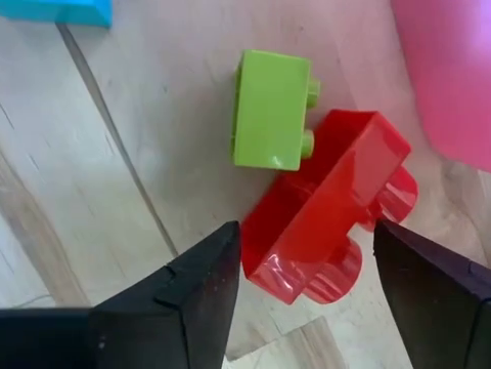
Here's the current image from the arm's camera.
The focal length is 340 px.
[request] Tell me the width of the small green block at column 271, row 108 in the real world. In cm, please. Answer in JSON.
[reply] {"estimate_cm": 2.0}
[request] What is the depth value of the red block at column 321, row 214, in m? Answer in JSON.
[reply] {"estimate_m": 0.098}
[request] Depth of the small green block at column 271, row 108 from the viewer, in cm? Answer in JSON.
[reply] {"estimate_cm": 9.3}
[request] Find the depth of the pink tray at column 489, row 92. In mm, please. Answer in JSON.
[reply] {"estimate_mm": 94}
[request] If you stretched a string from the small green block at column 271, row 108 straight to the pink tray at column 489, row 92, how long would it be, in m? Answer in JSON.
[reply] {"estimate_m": 0.062}
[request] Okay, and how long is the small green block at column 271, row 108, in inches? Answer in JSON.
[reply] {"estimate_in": 1.2}
